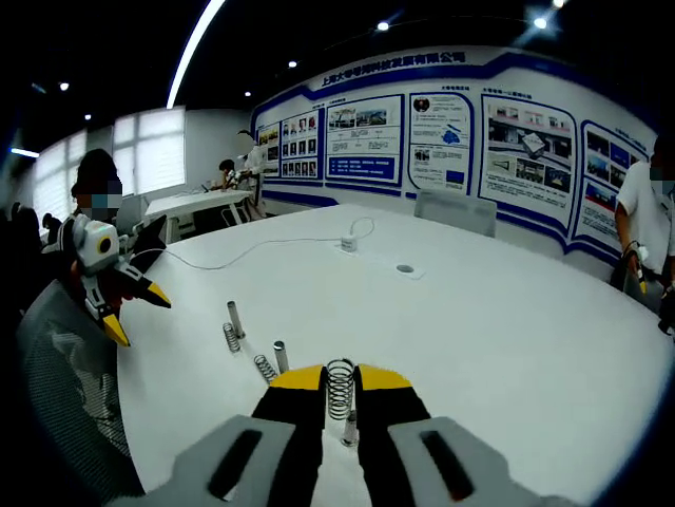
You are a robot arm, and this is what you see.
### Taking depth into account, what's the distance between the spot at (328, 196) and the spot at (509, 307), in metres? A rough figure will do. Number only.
2.9

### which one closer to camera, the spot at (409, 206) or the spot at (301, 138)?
spot at (409, 206)

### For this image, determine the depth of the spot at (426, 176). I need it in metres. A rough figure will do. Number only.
2.0

